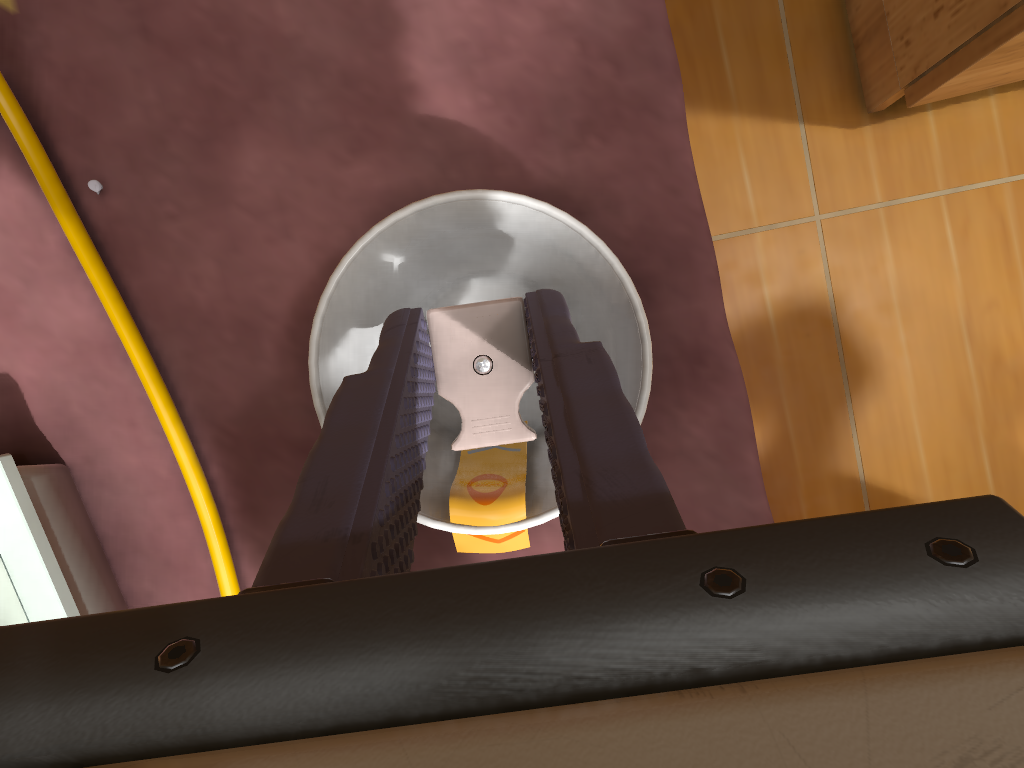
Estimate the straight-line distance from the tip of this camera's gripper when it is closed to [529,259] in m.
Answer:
0.044

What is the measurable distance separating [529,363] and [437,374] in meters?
0.028

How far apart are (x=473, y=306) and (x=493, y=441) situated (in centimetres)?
4.1

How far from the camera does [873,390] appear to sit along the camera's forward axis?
0.751 meters

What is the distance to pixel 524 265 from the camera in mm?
241

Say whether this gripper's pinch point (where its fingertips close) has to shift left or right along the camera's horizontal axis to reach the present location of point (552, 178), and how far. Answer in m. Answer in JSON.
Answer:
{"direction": "right", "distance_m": 0.025}

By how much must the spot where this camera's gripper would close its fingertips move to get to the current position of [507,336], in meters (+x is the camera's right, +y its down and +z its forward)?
(0.009, 0.000, -0.004)

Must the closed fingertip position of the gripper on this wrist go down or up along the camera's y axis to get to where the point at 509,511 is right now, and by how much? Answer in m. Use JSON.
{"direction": "down", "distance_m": 0.054}

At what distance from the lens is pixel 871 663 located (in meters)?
0.063

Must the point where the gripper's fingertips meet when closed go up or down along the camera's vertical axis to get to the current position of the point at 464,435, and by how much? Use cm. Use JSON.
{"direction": "down", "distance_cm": 3.0}

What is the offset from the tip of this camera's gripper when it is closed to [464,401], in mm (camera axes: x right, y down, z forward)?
(-4, 20, -2)

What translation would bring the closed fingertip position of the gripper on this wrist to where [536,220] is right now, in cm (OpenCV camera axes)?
(1.8, -3.6, 0.3)

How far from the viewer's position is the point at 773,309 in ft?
2.469

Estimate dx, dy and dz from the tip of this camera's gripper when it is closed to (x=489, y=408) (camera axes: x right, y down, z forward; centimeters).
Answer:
(0.3, 2.2, -0.2)

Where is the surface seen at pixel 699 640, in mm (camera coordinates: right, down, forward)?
(18, 25, 65)

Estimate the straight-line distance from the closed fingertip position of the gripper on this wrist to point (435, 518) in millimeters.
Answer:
59

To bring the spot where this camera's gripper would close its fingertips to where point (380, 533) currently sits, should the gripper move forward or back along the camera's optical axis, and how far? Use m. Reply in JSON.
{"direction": "back", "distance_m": 0.096}

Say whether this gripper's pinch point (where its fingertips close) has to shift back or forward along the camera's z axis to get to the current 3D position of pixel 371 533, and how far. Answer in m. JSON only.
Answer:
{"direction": "back", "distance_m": 0.101}

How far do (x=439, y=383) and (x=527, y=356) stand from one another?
0.028 metres

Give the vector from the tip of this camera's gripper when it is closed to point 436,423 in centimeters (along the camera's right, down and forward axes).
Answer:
(-1.9, 3.0, 4.9)
